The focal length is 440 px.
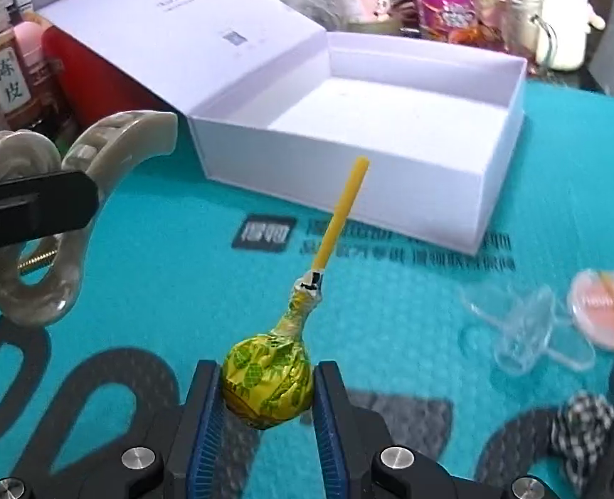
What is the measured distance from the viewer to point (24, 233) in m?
0.103

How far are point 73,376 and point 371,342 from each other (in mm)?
171

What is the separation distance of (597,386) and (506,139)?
0.590 ft

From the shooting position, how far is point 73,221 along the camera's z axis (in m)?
0.119

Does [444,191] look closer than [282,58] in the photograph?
Yes

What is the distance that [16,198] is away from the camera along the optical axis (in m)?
0.102

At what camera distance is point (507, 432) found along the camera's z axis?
6.89 inches

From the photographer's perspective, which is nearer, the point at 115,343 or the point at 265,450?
the point at 265,450

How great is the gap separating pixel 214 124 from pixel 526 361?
0.260 m

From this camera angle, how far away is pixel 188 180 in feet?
1.180

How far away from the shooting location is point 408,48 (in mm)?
411

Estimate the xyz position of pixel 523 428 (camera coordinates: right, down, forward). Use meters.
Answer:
(0.103, 0.082, 0.175)

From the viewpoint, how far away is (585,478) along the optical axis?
134mm

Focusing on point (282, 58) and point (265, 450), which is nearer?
point (265, 450)

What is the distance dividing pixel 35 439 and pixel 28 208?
6.39 inches

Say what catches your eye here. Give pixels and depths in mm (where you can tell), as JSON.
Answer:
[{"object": "round pink compact", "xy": [608, 305], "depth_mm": 203}, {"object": "lollipop", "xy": [268, 379], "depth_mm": 108}, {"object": "clear plastic clip", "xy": [525, 332]}]

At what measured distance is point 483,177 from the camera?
0.225 meters

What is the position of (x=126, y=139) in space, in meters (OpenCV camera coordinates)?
(-0.059, -0.037, 0.134)
